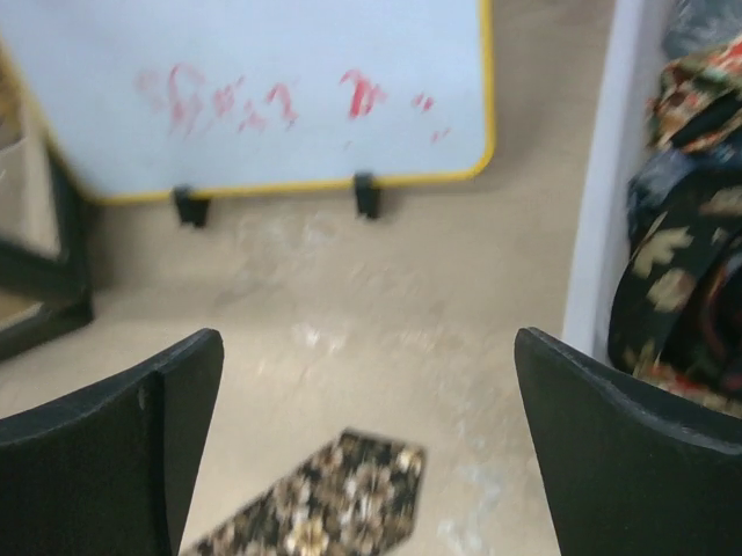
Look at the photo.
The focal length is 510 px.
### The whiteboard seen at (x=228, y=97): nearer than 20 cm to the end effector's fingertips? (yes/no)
no

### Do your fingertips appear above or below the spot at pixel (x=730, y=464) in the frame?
In the frame, the fingertips are above the spot at pixel (x=730, y=464).

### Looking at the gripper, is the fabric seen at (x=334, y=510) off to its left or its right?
Left, I think.

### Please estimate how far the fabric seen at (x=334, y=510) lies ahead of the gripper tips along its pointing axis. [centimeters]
Roughly 1.2 cm ahead of the tips.

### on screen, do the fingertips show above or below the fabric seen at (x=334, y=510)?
In the photo, the fingertips are above the fabric seen at (x=334, y=510).

